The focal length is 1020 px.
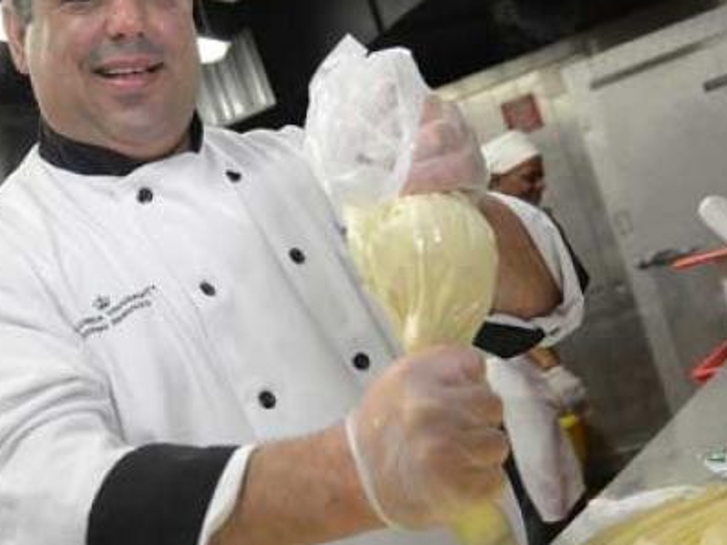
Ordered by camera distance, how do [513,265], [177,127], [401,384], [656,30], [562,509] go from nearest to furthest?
1. [401,384]
2. [513,265]
3. [177,127]
4. [562,509]
5. [656,30]

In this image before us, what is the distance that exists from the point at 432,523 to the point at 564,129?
5.02 metres

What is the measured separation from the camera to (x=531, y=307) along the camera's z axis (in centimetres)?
122

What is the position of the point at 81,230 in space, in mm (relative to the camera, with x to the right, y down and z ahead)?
(-377, -56, 1349)

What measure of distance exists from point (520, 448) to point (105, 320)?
1.97m

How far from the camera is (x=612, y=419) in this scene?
5.71 m

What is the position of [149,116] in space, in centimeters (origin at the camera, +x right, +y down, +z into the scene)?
(-28, -21, 134)

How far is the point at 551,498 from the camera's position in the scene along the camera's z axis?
9.82 ft

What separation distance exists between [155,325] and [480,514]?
0.53 m

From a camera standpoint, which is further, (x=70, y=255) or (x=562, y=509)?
(x=562, y=509)

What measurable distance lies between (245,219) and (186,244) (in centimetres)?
10

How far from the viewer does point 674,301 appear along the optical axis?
17.9 feet

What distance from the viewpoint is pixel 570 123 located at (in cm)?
562

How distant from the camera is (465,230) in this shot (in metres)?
0.93

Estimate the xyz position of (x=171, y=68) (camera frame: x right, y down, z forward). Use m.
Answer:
(-0.25, -0.27, 1.33)

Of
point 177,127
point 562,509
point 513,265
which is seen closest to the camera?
point 513,265

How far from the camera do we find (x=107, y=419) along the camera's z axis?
108 centimetres

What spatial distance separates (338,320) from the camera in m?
1.40

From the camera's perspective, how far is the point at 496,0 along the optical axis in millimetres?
5718

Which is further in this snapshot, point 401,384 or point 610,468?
point 610,468

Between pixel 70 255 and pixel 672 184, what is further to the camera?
pixel 672 184

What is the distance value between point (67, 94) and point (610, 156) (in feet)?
14.9

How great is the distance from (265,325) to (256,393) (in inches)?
3.5
